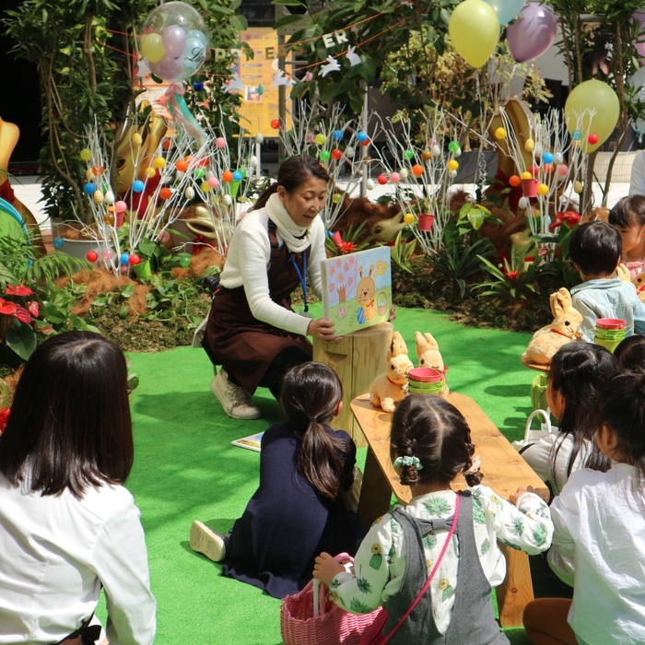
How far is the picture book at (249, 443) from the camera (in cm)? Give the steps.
Edges: (231, 442), (261, 442)
Physical size ~ 14.0 cm
Apparent size = 261 - 231 = 30 px
Focal length ~ 830 px
Depth = focal length * physical size / apparent size = 830 * 14.0 / 30 = 387.3 cm
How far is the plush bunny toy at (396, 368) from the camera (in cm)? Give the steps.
Edges: (403, 339), (375, 406)
Physical size ~ 27.1 cm
Apparent size = sqrt((403 - 375)**2 + (406 - 339)**2) = 73 px
Depth = focal length * physical size / apparent size = 830 * 27.1 / 73 = 308.1 cm
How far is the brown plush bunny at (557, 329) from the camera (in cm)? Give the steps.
Edges: (567, 289), (530, 366)
Physical size ~ 36.9 cm
Apparent size = sqrt((567 - 530)**2 + (366 - 289)**2) = 85 px
Depth = focal length * physical size / apparent size = 830 * 36.9 / 85 = 360.3 cm
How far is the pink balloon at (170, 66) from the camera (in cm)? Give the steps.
Edges: (159, 68), (183, 68)
Physical size ~ 16.1 cm
Apparent size = 183 - 159 = 24 px
Depth = focal length * physical size / apparent size = 830 * 16.1 / 24 = 556.8 cm
